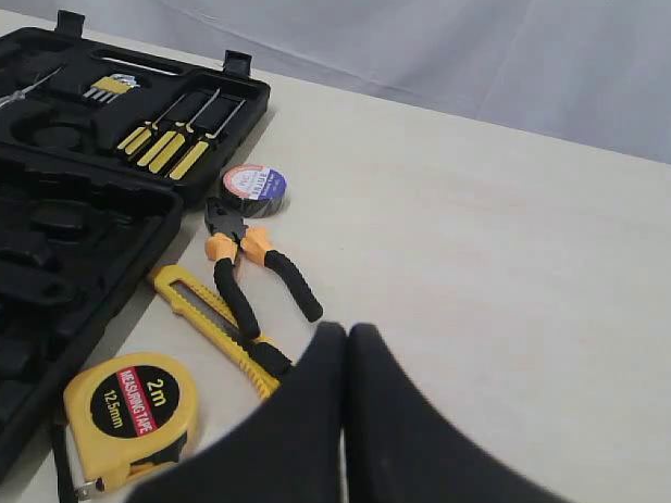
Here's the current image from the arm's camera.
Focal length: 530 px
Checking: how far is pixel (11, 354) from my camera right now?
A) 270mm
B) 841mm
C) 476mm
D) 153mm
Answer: A
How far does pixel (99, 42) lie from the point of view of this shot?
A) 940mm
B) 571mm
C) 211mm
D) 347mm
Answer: B
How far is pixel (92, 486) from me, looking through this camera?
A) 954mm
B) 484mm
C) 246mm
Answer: C
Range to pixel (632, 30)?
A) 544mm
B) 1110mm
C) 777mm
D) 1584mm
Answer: C
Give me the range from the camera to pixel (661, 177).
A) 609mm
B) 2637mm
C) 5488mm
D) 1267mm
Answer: A
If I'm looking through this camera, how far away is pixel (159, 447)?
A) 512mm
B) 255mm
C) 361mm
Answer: B
